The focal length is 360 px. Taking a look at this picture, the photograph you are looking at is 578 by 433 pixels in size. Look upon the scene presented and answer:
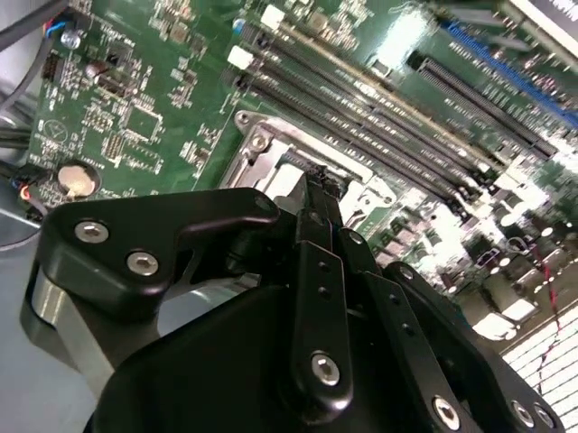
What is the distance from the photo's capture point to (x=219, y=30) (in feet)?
0.54

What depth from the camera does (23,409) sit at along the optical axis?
1.006 ft

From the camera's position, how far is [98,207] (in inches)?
3.07

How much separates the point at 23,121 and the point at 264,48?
14.7 centimetres

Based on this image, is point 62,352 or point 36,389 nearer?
point 62,352

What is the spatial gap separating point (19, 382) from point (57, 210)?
1.076ft

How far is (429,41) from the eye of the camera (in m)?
0.17

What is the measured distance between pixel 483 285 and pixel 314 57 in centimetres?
18.6

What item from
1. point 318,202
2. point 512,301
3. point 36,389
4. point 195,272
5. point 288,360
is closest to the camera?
point 288,360

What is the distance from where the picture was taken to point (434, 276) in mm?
241

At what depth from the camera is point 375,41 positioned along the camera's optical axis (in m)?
0.17

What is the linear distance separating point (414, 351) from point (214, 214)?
0.06 m

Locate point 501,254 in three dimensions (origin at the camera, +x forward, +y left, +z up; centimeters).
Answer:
(22.0, -13.3, -2.5)

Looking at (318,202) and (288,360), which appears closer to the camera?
(288,360)

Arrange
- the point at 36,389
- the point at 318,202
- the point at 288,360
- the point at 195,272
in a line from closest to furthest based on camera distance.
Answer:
1. the point at 288,360
2. the point at 195,272
3. the point at 318,202
4. the point at 36,389

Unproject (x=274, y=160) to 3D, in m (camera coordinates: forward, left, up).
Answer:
(0.189, 0.007, 0.029)

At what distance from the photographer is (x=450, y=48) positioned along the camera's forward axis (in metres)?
0.17

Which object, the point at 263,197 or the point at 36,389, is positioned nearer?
the point at 263,197

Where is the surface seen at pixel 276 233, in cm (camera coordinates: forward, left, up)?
(11.1, 0.3, -0.6)

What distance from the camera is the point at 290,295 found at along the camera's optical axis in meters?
0.08

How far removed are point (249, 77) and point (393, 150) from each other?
0.08 m

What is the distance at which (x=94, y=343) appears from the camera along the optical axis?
6.4 centimetres

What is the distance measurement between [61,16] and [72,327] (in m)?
0.14
